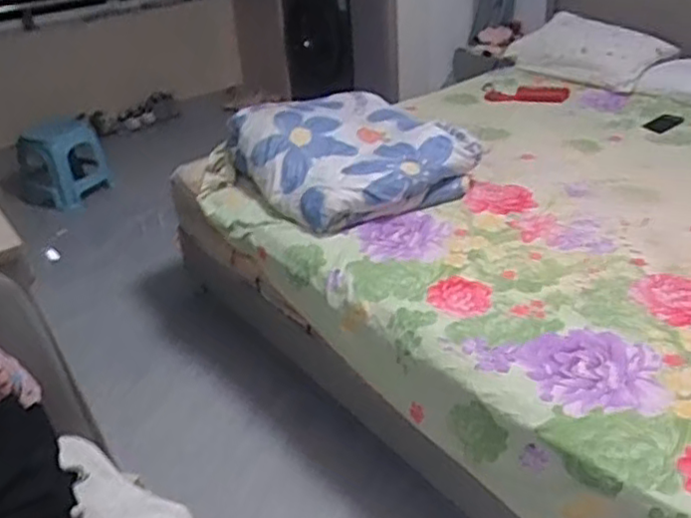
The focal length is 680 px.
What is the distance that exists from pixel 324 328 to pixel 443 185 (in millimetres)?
489

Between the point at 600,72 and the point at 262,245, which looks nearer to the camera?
the point at 262,245

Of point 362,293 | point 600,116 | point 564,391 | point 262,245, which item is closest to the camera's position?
point 564,391

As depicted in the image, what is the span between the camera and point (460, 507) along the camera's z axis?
1.36 m

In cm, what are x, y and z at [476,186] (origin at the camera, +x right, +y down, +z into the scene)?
(34.9, -19.3, 181.0)

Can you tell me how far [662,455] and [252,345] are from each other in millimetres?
1119

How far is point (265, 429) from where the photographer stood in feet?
5.83

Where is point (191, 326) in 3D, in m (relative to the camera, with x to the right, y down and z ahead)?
(-0.454, 0.198, 2.003)

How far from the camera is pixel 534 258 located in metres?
1.51

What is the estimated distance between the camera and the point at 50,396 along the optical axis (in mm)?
987

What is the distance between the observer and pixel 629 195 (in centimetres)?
175.3

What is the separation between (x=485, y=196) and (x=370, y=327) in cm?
57.6

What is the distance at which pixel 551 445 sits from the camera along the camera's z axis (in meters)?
1.07

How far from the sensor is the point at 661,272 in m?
1.43

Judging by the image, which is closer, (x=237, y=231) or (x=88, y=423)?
(x=88, y=423)

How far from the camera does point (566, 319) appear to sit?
1292 millimetres

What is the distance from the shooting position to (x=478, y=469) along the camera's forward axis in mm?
1234

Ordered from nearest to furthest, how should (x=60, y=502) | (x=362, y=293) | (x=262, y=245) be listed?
(x=60, y=502) < (x=362, y=293) < (x=262, y=245)

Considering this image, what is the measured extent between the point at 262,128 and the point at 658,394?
1177 millimetres

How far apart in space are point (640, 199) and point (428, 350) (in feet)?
2.69

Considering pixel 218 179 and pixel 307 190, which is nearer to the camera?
pixel 307 190

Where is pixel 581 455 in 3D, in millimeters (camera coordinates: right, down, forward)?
(363, 302, 1042)

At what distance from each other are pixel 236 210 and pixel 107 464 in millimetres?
894
